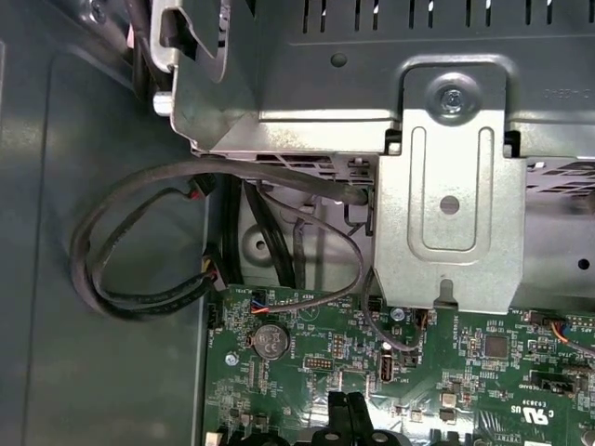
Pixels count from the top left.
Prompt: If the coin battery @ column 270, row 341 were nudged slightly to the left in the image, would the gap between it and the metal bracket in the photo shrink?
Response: No

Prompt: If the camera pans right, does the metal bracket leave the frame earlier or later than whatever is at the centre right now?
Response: Later

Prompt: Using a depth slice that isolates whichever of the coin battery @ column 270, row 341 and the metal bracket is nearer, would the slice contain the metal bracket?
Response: Yes

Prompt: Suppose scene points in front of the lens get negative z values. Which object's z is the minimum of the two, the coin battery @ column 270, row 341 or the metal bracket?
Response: The coin battery

